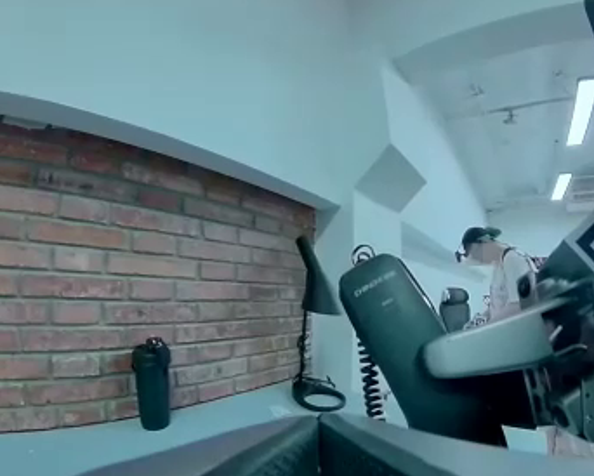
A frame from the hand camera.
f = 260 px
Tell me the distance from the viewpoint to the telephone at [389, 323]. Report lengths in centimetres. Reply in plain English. In this image, the depth of the telephone at [389, 323] is roughly 16.2 cm.
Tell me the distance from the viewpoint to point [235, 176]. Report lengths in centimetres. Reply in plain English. In this image, the depth of point [235, 176] is roughly 76.6 cm.
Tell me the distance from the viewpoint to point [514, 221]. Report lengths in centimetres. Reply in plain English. In this image, the depth of point [514, 221] is roughly 456.6 cm.
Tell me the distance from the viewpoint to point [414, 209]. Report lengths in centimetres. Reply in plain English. In this image, the depth of point [414, 209] is roughly 152.2 cm.
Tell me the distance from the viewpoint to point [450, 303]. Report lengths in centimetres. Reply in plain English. In this image, the depth of point [450, 303] is roughly 228.8 cm.
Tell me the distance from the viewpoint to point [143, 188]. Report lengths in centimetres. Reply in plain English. In this image, the depth of point [143, 188] is roughly 62.8 cm.
